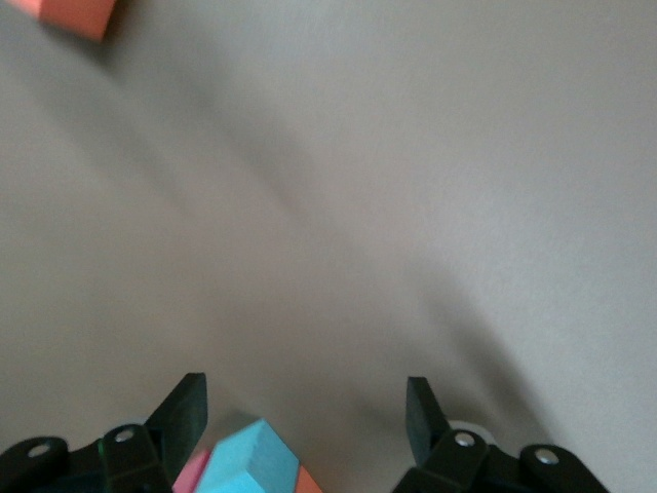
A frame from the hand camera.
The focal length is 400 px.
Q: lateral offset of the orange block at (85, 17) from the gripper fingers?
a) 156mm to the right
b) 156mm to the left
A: b
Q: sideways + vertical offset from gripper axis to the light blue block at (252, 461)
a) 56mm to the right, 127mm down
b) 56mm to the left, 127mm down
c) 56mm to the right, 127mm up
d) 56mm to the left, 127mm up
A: b
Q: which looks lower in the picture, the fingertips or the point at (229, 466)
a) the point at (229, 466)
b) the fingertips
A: a
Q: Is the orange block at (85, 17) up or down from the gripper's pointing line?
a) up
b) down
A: a
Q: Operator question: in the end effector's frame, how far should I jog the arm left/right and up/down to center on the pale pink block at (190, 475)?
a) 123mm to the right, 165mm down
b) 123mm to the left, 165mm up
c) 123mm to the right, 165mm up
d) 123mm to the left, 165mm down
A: d
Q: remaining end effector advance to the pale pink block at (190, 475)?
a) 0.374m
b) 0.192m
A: b
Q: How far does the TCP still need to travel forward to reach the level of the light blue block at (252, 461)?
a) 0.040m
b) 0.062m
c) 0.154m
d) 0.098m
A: c
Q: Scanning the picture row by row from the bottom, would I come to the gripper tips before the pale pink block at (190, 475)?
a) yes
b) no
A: b
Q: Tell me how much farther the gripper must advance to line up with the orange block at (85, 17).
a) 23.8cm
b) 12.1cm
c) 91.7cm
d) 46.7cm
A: b
